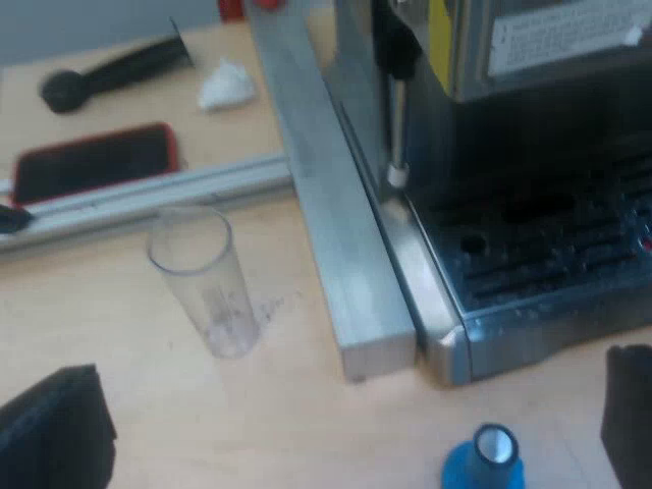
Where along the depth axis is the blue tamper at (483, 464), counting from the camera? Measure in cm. 32.6cm.
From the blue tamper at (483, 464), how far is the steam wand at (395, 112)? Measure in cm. 21.3cm.
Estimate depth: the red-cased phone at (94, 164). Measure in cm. 55.8cm.
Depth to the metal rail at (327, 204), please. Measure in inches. 18.3in.
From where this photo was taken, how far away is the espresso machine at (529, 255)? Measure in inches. 16.4in.
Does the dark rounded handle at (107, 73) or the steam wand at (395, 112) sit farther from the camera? The dark rounded handle.
